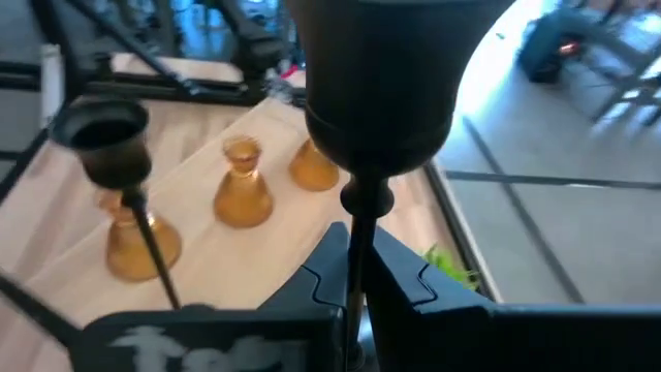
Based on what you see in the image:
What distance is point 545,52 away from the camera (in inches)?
120.53

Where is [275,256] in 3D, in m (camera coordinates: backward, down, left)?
(-0.356, 0.077, 0.055)

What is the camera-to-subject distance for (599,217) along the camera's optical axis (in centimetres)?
205.5

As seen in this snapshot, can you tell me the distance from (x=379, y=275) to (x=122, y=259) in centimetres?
30.1

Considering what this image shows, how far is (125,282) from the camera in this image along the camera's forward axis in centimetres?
31.2

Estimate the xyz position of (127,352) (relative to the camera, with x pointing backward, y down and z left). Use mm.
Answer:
(-34, 17, 20)

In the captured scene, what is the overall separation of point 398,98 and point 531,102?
3.453 meters

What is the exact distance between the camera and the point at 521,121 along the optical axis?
8.817 feet

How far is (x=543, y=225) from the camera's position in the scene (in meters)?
1.919

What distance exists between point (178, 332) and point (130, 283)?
1.098 feet

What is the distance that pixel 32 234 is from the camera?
0.479m

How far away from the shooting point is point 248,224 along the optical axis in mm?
373

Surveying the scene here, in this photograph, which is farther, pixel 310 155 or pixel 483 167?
pixel 483 167

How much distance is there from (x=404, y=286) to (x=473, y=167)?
2305 millimetres

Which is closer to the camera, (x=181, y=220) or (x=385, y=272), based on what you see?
(x=385, y=272)

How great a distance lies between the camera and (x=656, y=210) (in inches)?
86.52

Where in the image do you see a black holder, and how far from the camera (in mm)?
[377, 93], 64 mm

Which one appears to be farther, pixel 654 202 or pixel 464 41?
pixel 654 202
